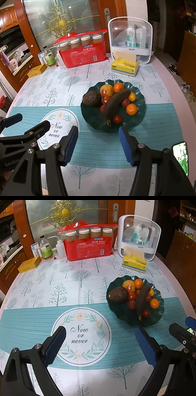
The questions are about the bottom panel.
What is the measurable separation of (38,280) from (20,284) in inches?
6.18

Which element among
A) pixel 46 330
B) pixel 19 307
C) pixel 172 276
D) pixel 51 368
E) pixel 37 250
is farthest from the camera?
pixel 37 250

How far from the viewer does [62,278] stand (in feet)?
1.422

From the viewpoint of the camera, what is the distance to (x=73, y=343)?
0.838 feet

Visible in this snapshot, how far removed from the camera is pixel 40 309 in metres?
0.329

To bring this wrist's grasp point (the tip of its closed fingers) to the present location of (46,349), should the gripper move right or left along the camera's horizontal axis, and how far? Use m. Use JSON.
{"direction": "left", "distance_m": 0.048}

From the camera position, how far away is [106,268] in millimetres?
472

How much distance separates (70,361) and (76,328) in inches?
4.44

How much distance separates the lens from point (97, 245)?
1.530 ft

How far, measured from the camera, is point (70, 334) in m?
0.273

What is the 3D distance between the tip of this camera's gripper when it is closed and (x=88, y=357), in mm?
169

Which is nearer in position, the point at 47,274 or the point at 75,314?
the point at 75,314

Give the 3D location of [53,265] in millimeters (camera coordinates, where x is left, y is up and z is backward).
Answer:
(282, 205, -515)

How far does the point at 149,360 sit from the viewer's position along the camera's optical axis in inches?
2.49

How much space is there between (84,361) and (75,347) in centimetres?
5.4

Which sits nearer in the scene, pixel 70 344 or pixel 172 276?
pixel 70 344

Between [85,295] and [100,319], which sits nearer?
[100,319]

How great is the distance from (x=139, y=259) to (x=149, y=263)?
15.8 centimetres

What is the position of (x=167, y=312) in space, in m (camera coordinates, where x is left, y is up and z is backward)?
(-0.293, -0.055, -0.308)

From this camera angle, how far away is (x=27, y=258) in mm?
607

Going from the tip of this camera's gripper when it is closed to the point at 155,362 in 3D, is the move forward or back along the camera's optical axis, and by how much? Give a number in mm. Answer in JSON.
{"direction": "back", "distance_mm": 77}

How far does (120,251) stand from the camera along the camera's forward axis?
1.663ft

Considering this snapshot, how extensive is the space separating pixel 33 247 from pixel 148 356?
2.778 ft

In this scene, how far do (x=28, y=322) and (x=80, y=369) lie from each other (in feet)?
0.884

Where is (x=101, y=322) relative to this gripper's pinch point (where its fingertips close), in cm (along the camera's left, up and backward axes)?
(-1.0, -4.0, -16.8)

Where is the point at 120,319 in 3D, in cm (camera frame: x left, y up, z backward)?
(-6.8, -6.5, -27.4)

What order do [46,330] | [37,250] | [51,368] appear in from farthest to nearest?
1. [37,250]
2. [46,330]
3. [51,368]
